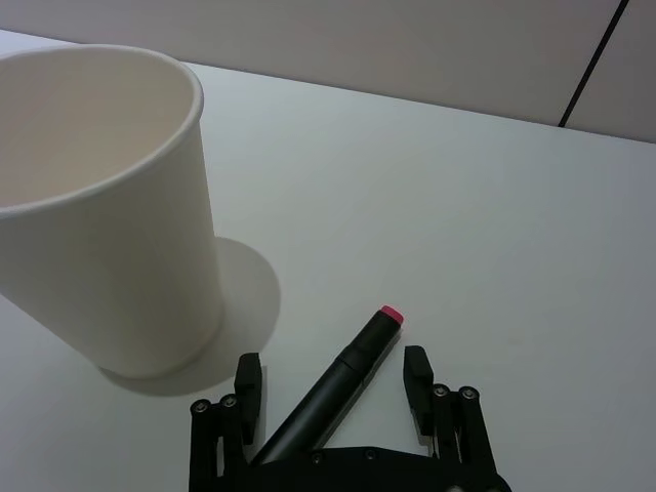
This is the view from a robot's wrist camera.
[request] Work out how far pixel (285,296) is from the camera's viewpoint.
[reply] 9.4 inches
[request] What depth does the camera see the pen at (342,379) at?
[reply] 7.7 inches
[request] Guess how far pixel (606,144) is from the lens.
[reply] 12.0 inches
